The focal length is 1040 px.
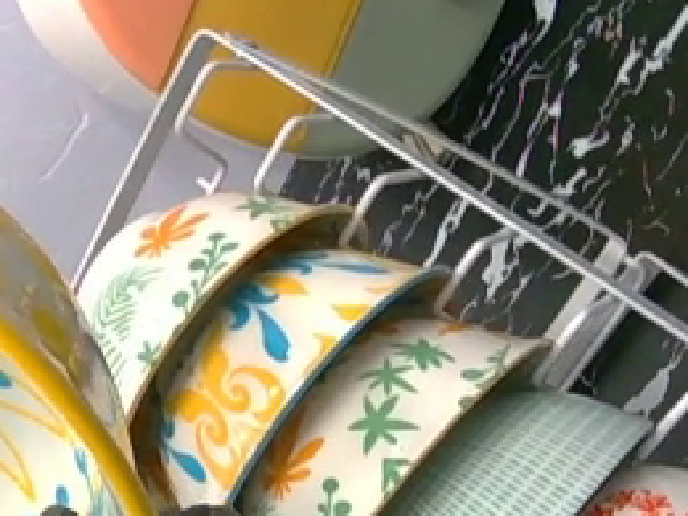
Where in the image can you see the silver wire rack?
(535, 223)

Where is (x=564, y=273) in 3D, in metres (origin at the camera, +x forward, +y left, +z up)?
(0.495, -0.099, -0.009)

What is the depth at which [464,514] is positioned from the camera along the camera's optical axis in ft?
0.87

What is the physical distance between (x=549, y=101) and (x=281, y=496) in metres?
0.33

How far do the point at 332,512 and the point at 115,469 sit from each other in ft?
0.56

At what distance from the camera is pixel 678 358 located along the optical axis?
1.395ft

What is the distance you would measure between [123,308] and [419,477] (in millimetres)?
98

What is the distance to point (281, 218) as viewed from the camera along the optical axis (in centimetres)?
30.5

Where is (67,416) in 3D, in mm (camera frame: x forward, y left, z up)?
(103, 28, -16)

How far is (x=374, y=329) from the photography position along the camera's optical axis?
0.988 ft

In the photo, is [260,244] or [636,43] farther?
[636,43]

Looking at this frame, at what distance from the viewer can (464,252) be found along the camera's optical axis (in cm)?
56.1

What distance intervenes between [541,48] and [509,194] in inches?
3.10

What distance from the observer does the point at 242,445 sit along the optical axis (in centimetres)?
27.5

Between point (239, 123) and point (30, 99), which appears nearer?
point (239, 123)

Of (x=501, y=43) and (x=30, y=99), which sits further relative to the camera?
(x=30, y=99)

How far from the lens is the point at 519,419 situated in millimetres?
288

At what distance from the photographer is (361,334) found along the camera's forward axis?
0.30 m
